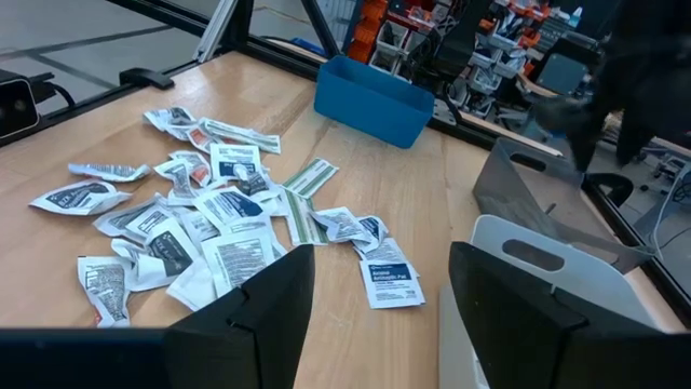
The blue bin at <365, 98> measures 6.9 inches across.
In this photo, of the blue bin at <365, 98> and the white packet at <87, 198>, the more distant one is the blue bin.
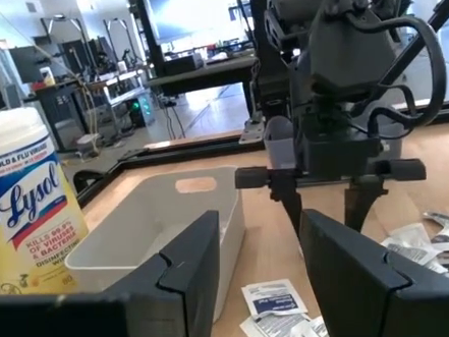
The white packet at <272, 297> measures 1.9 inches across.
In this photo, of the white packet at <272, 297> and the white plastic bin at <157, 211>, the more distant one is the white plastic bin.
